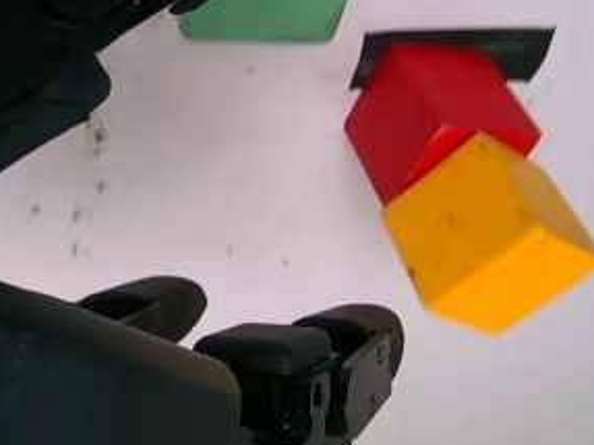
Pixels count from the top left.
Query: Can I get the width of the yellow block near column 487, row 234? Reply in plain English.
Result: It's about 5.9 centimeters across.
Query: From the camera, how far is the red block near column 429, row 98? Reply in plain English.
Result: Roughly 29.5 centimeters from the viewpoint.
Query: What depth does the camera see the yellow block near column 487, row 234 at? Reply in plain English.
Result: It's 26.8 centimeters away.
